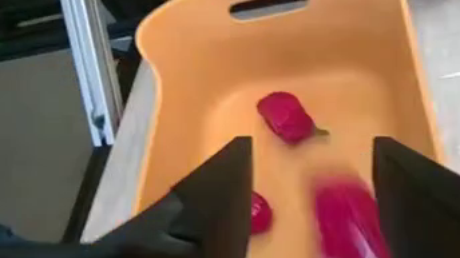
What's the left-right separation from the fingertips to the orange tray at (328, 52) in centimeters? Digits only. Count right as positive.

+2.2

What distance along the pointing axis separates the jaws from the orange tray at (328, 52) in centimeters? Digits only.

15.3

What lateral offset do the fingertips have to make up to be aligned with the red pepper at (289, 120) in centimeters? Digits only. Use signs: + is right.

-0.2

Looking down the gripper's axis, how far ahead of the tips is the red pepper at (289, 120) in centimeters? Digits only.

12.7

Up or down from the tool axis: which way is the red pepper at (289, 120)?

down

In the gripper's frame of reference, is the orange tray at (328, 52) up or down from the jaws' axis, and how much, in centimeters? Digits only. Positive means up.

-2.2

